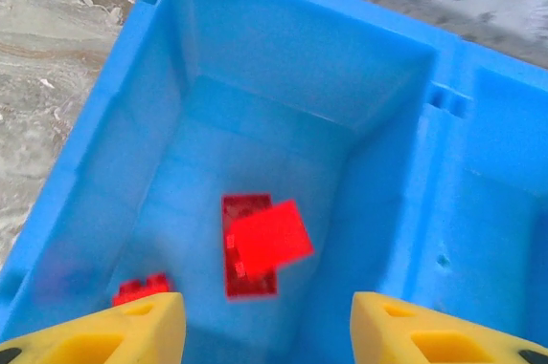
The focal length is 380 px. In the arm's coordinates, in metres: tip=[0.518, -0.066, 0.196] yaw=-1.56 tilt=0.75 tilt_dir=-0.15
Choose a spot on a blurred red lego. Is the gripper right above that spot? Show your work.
Blurred red lego: pixel (270, 232)
Spot straight below the gripper: (232, 295)
Error right in the picture ~ 0.017 m
Error up in the picture ~ 0.034 m
Picture right, in the arm's axes = (cos(yaw), sin(yaw)) = (cos(-1.56), sin(-1.56)) = (0.011, -1.000)
Picture up, in the arm's axes = (-sin(yaw), cos(yaw)) = (1.000, 0.011)
Move = error right * picture right + error up * picture up = 0.017 * (0.011, -1.000) + 0.034 * (1.000, 0.011) = (0.034, -0.017) m
Goal = tip + move = (0.518, -0.066) + (0.034, -0.017) = (0.552, -0.083) m
Length of the move = sqrt(0.034**2 + (-0.017)**2) = 0.038 m
Lined up (within 0.02 m)? 0.038 >= 0.02, so no
